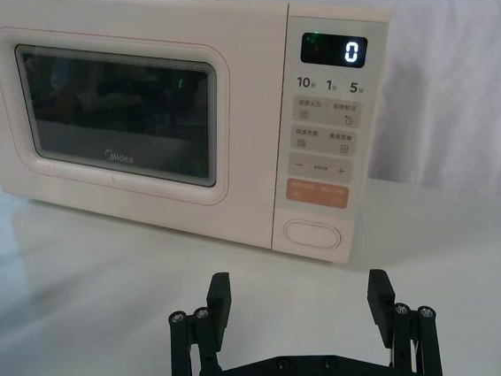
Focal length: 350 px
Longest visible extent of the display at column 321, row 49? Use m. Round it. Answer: 0.05 m
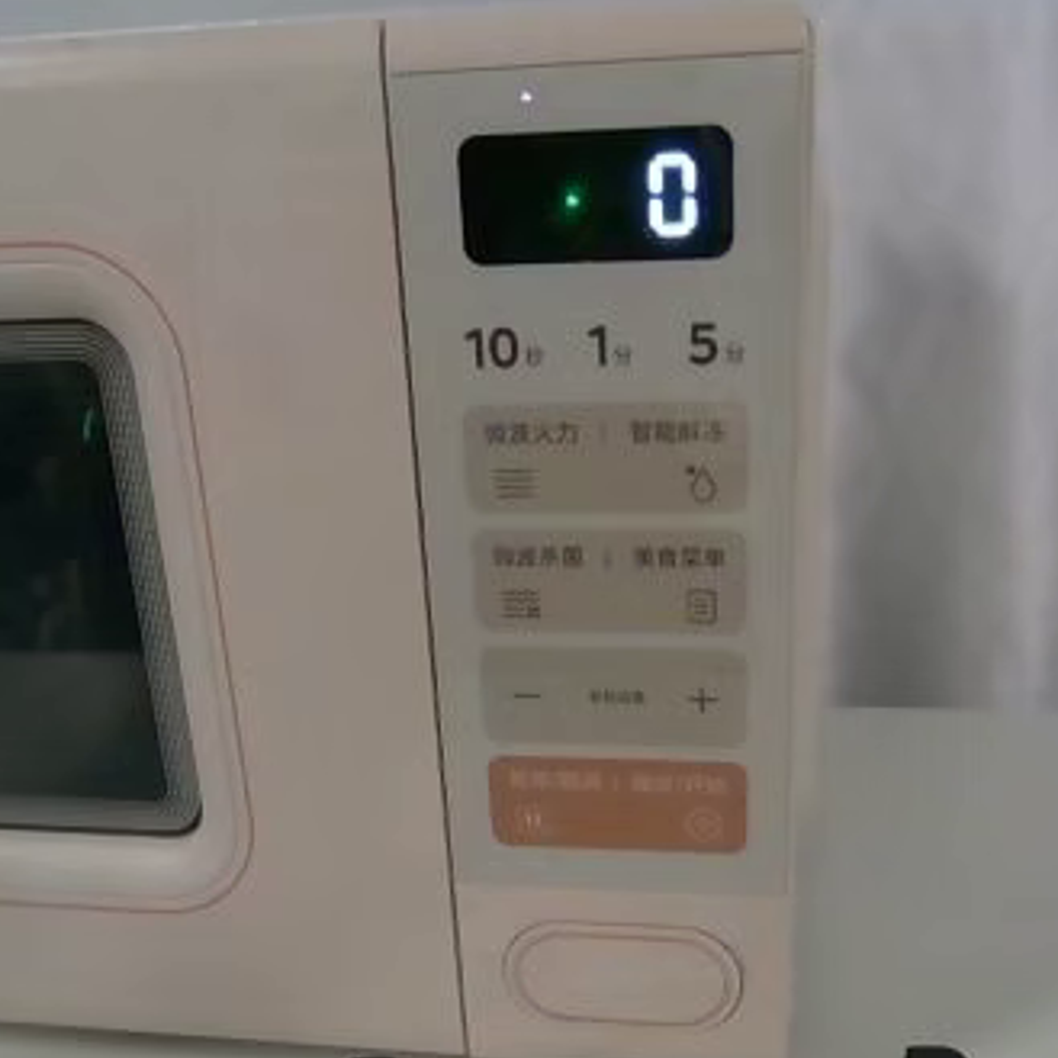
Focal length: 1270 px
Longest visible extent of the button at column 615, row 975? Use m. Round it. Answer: 0.06 m
